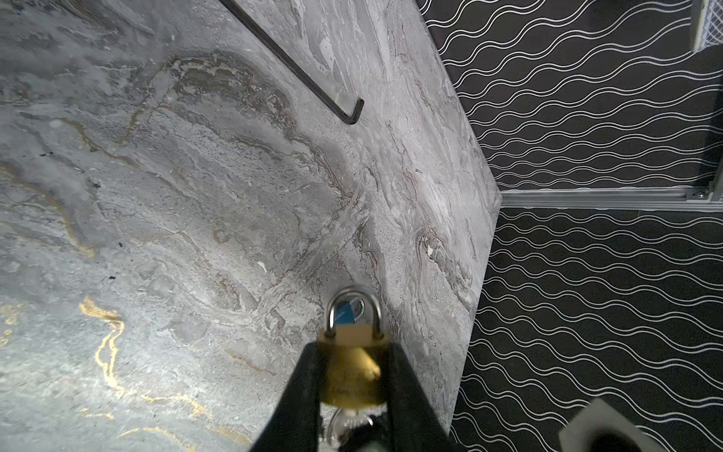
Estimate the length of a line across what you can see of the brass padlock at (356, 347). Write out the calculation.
Physical size ≈ 2.4 cm
Edges: (318, 347), (388, 347)
Size in pixels = 388 − 318 = 70 px
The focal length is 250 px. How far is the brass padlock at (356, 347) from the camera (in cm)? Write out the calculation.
Depth = focal length × physical size / size in pixels = 250 × 2.4 / 70 = 8.6 cm
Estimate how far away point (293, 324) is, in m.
0.290
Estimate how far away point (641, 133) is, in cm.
49.9
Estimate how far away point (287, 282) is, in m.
0.282
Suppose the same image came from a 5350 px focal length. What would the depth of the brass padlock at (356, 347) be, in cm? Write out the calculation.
Depth = focal length × physical size / size in pixels = 5350 × 2.4 / 70 = 183.4 cm
